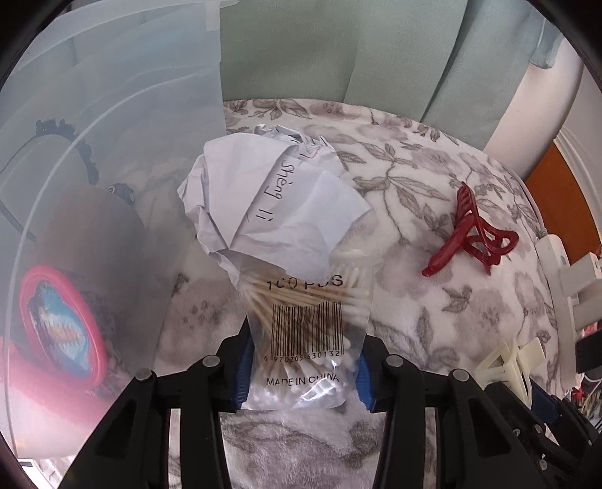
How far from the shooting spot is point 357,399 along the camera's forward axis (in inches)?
4.34

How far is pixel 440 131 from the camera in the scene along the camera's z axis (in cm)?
25.1

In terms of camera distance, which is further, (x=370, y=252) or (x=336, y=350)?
(x=370, y=252)

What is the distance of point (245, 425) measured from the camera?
3.99 inches

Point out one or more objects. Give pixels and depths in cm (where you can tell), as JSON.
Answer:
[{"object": "black headband", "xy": [68, 132]}, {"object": "crumpled paper ball", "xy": [271, 199], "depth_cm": 8.9}]

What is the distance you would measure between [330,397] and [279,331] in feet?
0.127

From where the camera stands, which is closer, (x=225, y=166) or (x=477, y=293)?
(x=225, y=166)

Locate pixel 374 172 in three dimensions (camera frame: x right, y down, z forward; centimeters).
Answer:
(7.1, -8.2, 20.2)

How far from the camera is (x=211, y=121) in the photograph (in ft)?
0.477

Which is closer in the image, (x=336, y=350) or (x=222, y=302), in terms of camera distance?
(x=336, y=350)

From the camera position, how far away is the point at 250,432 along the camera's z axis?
9.9cm

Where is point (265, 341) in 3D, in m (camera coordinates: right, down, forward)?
(-0.016, 0.038, 0.100)

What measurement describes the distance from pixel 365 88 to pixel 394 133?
0.227 feet

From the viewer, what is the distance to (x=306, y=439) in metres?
0.098

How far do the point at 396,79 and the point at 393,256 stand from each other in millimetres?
219

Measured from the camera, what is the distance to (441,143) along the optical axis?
0.249 meters

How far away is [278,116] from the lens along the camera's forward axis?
256 millimetres

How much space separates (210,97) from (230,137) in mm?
84
